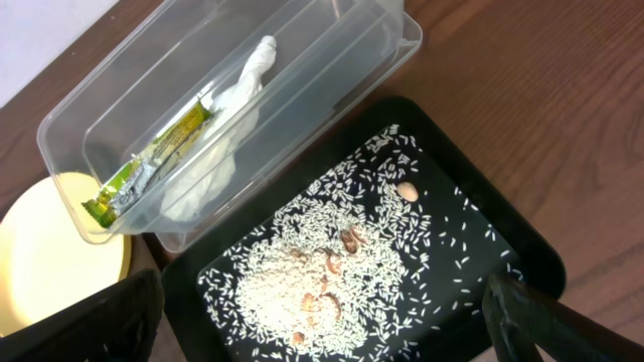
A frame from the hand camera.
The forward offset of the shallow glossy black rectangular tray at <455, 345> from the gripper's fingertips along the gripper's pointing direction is 10 centimeters.
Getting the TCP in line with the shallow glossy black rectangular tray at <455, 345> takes 10 centimeters to the right and 14 centimeters down.
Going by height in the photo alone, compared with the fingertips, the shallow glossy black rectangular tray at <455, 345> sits lower.
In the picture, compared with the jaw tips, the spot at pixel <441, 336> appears lower.
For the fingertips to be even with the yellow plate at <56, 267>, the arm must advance 21 centimeters.
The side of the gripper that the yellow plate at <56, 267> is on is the left.
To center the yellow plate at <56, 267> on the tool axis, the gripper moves 29 centimeters to the left and 17 centimeters down.
